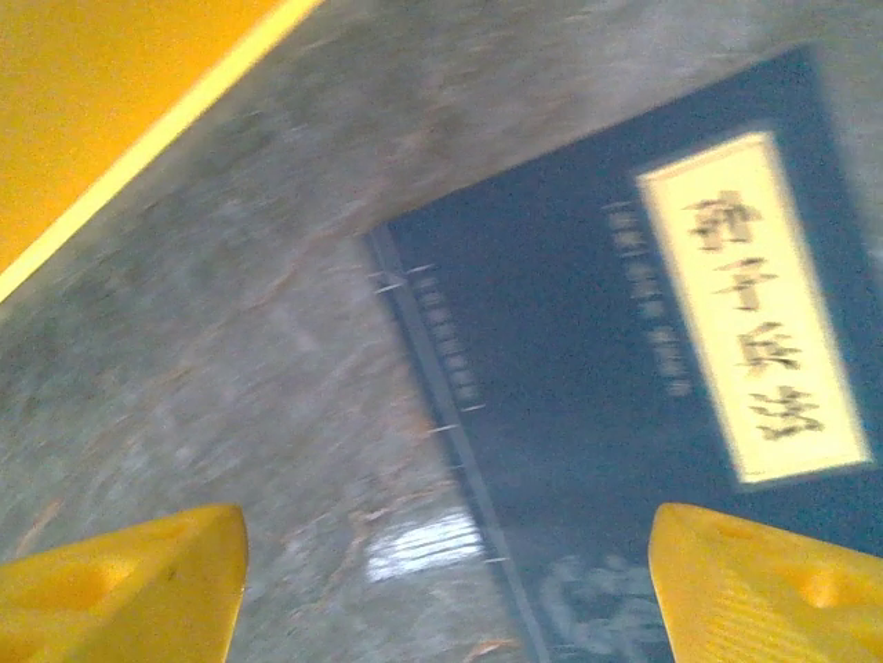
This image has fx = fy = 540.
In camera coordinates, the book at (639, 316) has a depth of 15.2 cm.
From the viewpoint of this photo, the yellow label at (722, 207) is 14.1 cm away.
